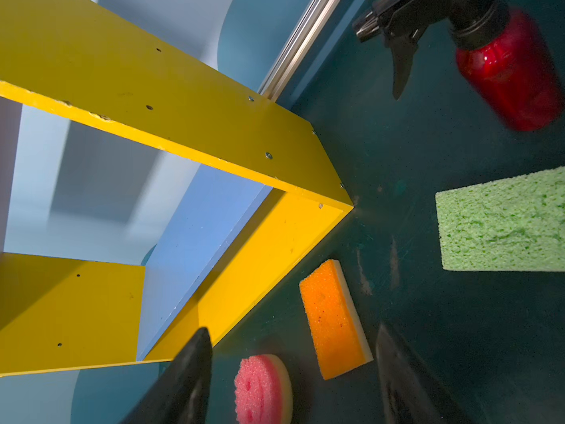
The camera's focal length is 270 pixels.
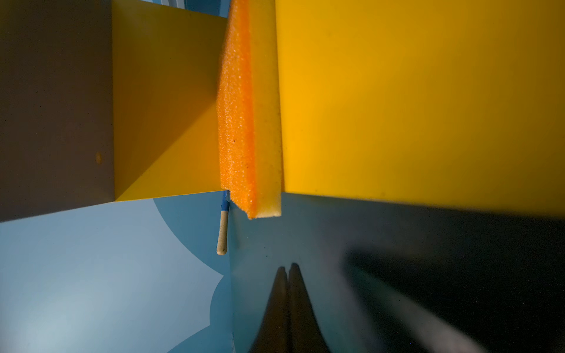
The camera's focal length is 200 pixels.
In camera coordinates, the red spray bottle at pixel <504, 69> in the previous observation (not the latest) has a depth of 177 millimetres.
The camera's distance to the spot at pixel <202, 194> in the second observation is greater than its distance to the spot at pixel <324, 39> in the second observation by 517 millimetres.
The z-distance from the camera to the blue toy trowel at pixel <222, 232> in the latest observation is 449 millimetres.
